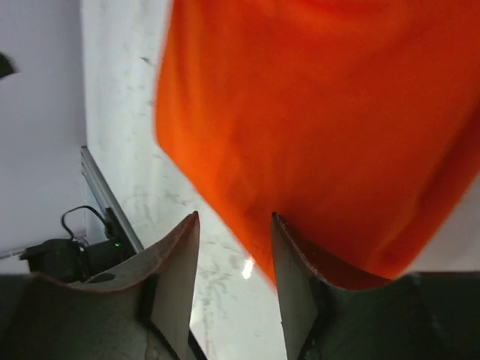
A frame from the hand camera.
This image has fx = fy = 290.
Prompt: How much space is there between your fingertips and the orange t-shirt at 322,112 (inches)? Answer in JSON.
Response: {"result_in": 2.7}

